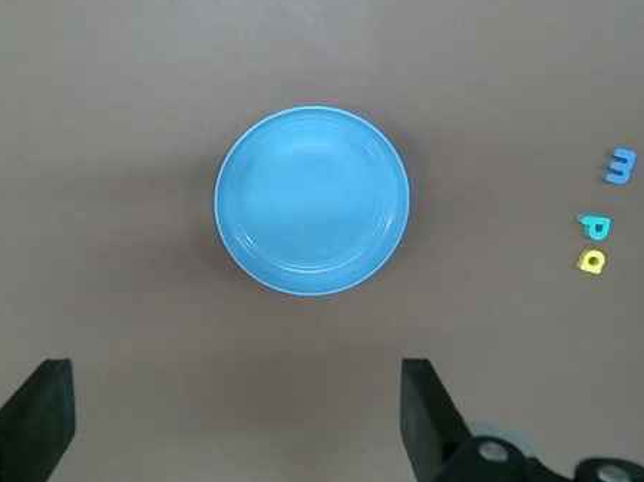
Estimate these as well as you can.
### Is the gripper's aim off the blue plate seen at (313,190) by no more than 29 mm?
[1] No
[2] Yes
1

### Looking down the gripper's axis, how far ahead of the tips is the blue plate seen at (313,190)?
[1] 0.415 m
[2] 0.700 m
1

